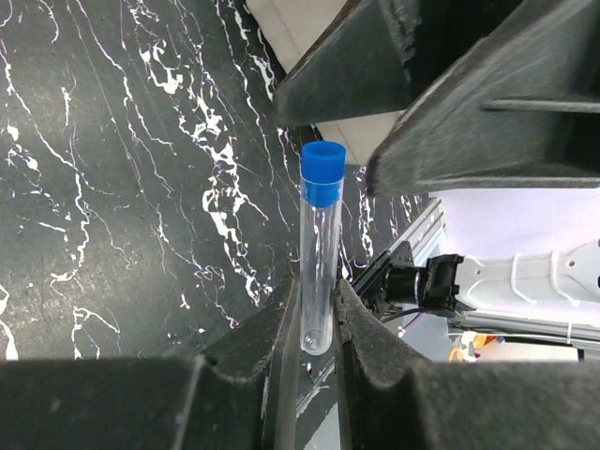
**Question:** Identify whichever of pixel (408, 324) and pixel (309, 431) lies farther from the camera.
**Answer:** Pixel (408, 324)

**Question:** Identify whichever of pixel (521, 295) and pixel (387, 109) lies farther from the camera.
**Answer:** Pixel (521, 295)

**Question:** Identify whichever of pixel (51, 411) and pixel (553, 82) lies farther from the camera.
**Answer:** Pixel (553, 82)

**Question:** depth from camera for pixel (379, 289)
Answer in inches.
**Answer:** 25.5 inches

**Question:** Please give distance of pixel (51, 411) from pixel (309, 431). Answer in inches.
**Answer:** 21.3 inches

